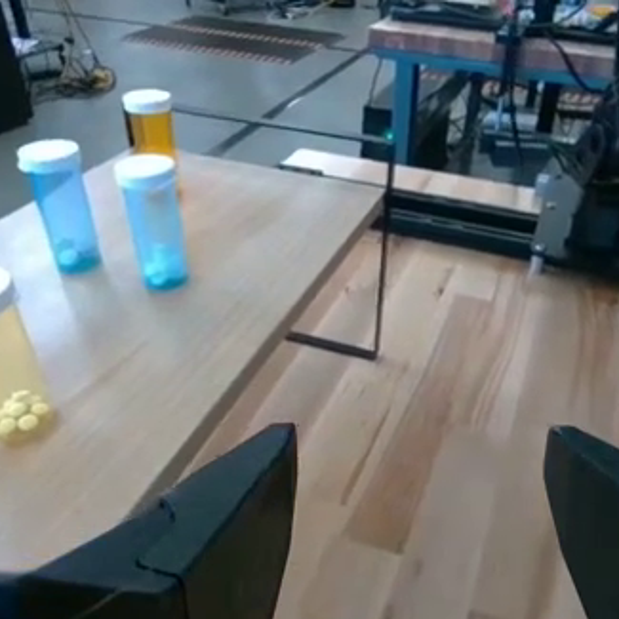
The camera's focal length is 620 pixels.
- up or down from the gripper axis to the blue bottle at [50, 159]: up
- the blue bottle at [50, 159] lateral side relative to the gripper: left
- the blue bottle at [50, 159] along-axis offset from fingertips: 20.1 centimetres
